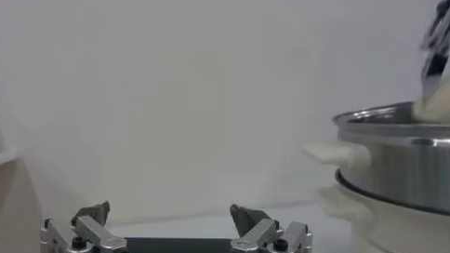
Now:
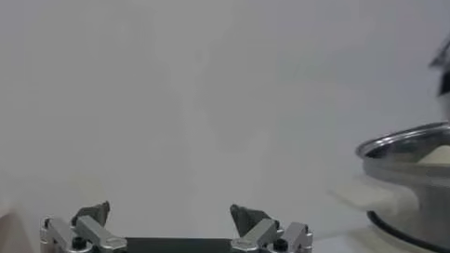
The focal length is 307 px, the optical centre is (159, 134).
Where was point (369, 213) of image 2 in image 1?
[336, 173]
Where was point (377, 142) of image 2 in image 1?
[354, 115]
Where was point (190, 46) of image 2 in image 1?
[196, 13]
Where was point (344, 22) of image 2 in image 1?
[348, 2]
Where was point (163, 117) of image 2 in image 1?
[165, 81]
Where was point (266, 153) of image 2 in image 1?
[259, 122]
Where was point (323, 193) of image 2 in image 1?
[307, 164]
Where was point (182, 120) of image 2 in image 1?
[183, 85]
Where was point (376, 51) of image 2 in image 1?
[375, 33]
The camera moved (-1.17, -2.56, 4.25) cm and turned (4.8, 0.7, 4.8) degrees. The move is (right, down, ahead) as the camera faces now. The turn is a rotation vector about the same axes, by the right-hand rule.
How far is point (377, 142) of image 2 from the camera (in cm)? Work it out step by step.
Same point in image 1: (354, 115)
Lens distortion: small
Without the rotation = (354, 115) rotated by (-4.8, -0.7, -4.8) degrees = (347, 125)
Parallax in x = 347 - 377 = -30 px
Pixels from centre = 347 - 159 = 188 px
Depth = (focal length * move right - pixels from centre * move ahead) / parallax = (307 * (-1.17) - 188 * 4.25) / (-30) = (-359.19 - 799) / (-30) = -1158.19 / (-30) = 38.6 cm
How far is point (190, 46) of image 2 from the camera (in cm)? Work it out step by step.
Same point in image 1: (196, 13)
Lens distortion: small
Without the rotation = (196, 13) rotated by (-4.8, -0.7, -4.8) degrees = (182, 40)
Parallax in x = 182 - 190 = -8 px, too small to triangulate
Estimated depth ~ 63.4 cm
